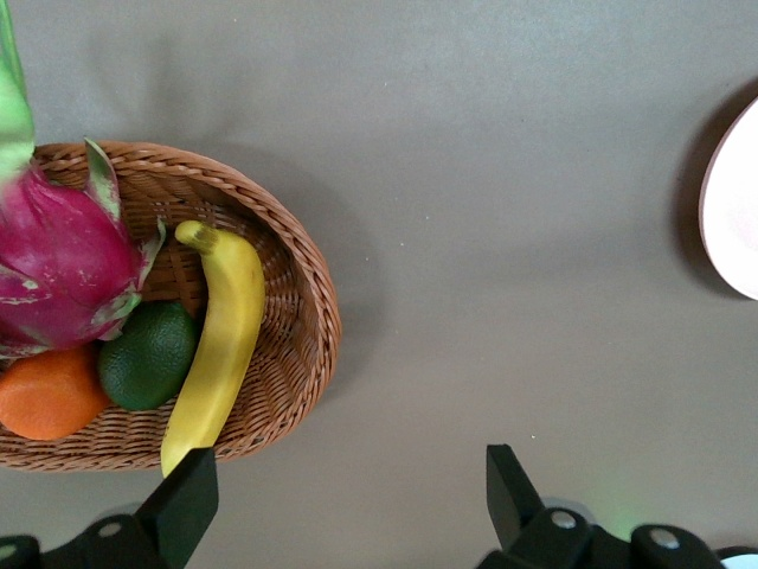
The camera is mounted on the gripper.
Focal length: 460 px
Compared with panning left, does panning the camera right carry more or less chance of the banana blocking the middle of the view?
less
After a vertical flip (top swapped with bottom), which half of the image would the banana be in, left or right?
left
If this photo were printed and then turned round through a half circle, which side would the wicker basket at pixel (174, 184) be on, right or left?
right
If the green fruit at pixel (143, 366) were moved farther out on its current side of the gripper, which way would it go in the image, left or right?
left
